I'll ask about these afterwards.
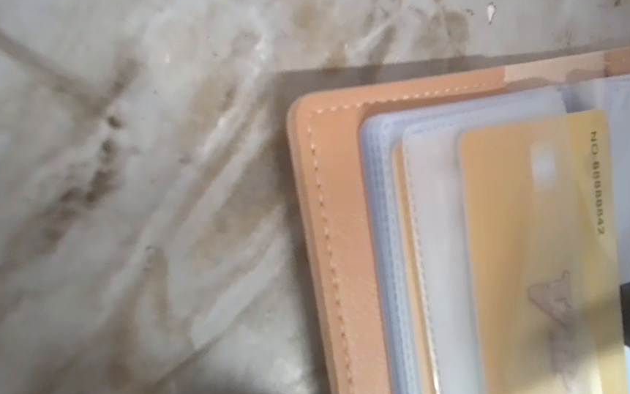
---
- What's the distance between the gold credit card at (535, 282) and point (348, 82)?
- roughly 2.2 in
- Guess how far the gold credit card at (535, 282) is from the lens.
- roughly 4.1 in
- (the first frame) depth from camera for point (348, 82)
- roughly 3.9 in
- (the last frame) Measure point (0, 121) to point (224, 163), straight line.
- roughly 1.3 in
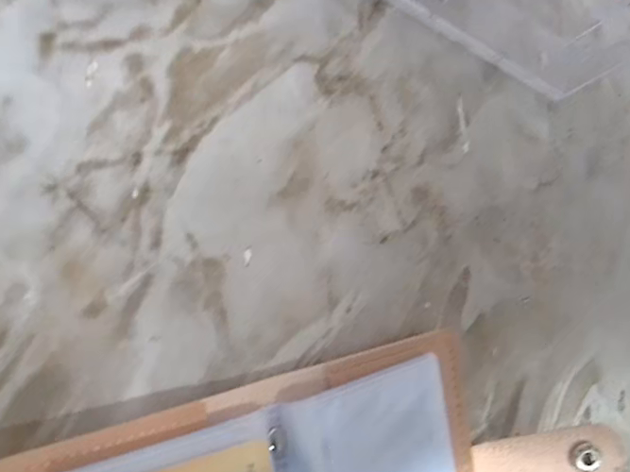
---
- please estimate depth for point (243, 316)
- roughly 6.8 in
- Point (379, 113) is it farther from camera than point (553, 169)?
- no
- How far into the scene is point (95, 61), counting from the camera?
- roughly 6.1 in
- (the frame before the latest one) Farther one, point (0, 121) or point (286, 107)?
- point (286, 107)
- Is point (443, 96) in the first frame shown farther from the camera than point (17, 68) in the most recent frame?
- no
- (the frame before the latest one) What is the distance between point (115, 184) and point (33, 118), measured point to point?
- roughly 0.6 in
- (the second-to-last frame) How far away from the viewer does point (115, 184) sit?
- roughly 3.1 in
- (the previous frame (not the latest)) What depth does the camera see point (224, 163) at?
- roughly 3.4 in
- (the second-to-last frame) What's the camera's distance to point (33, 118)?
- roughly 2.9 in
